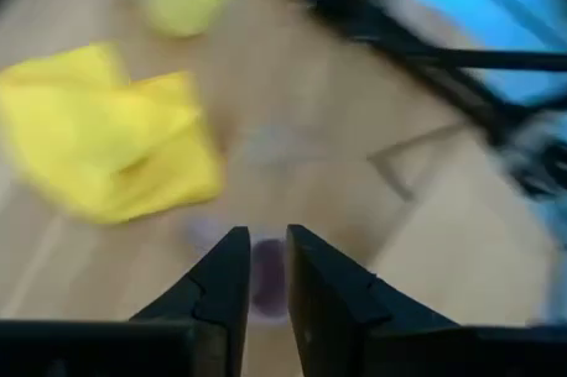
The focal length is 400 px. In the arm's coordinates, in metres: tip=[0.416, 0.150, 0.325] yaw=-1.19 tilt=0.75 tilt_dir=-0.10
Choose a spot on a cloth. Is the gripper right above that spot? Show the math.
Cloth: at (105, 140)
Where the gripper would land: (111, 281)
Error right in the picture ≈ -0.022 m
Error up in the picture ≈ 0.134 m
Picture right, in the arm's axes = (cos(yaw), sin(yaw)) = (cos(-1.19), sin(-1.19)) = (0.372, -0.928)
Picture up, in the arm's axes = (-sin(yaw), cos(yaw)) = (0.928, 0.372)
Move = error right × picture right + error up × picture up = -0.022 × (0.372, -0.928) + 0.134 × (0.928, 0.372) = (0.116, 0.070) m
Target = tip + move = (0.416, 0.150) + (0.116, 0.070) = (0.532, 0.220) m
Length of the move = √(0.116² + 0.070²) = 0.135 m
Lined up (within 0.02 m)? 0.135 ≥ 0.02, so no
